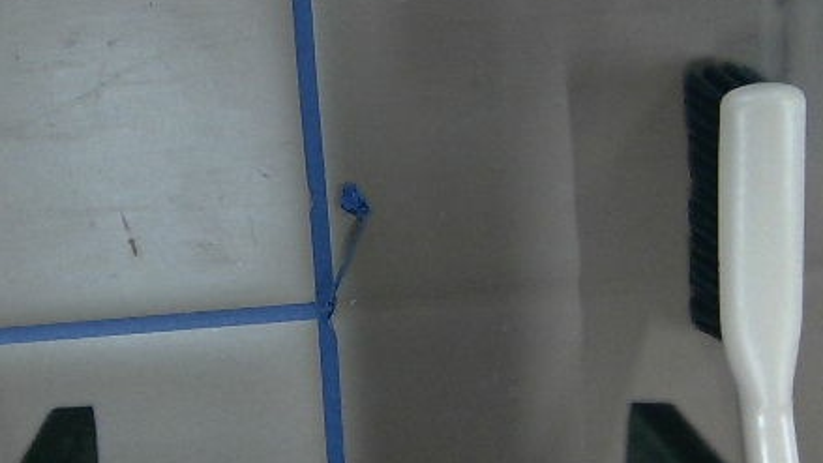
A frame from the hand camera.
**Determine whether the brush handle at pixel column 760, row 152 is within 10 centimetres of the end-effector fingertips. Yes or no?**
No

